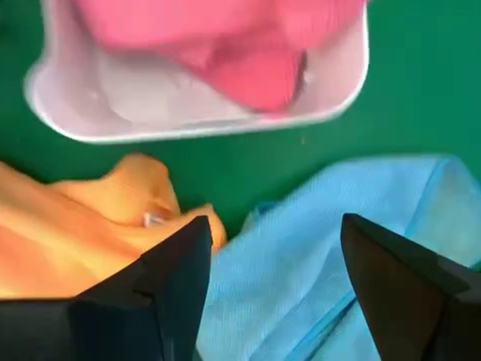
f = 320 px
> If the orange towel at column 27, row 240 were slid sideways to the nearer side edge of the photo, which edge would it reach, left or right?
left
> If the robot turned its wrist camera as little as possible so that the orange towel at column 27, row 240 just slipped out of view, would it turn right or left?
right
